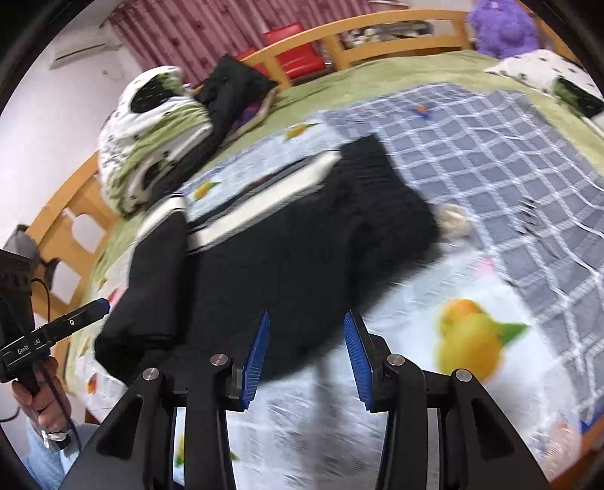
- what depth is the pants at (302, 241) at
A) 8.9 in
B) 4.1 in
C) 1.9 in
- A)
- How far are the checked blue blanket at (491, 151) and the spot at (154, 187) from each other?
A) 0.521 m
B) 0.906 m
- B)
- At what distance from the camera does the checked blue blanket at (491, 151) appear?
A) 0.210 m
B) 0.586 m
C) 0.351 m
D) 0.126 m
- A)
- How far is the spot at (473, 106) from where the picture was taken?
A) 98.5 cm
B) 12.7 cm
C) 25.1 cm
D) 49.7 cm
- C)
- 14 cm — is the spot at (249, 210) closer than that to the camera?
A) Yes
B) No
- B)
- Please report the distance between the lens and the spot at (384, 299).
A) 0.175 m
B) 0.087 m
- A)
